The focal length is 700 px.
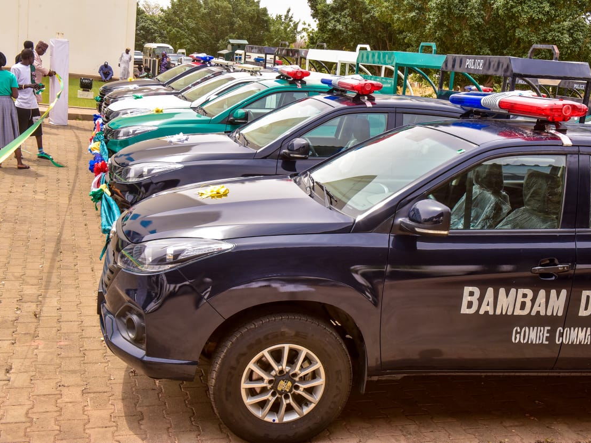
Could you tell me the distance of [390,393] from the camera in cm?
449

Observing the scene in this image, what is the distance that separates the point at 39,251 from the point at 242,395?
152 inches

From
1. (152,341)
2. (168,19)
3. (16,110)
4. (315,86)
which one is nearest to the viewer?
(152,341)

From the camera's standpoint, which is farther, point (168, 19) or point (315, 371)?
point (168, 19)

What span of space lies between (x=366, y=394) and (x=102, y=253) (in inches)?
116

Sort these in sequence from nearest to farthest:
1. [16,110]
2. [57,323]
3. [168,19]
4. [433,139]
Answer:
[433,139] < [57,323] < [16,110] < [168,19]

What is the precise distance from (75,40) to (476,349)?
3737cm

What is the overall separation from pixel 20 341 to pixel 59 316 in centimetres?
51

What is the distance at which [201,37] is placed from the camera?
6629cm

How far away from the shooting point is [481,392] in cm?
462

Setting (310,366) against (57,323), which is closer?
(310,366)

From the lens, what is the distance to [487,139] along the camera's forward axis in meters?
3.95

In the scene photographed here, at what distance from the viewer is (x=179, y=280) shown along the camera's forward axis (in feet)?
11.3

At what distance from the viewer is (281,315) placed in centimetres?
352

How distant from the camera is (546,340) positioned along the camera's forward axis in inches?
151

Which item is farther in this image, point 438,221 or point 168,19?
point 168,19

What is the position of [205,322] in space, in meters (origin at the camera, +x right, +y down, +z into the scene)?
(-0.45, 0.50, 3.47)

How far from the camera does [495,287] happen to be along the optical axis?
3.71 metres

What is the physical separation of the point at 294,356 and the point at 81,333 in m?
2.02

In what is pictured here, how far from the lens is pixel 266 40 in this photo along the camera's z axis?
6697 centimetres

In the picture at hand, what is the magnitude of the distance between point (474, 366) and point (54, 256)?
4.27 m

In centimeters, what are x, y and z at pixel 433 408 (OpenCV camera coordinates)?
(86, 116, 433)

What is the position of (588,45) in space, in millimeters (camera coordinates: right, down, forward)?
(10049, -6033, 23949)
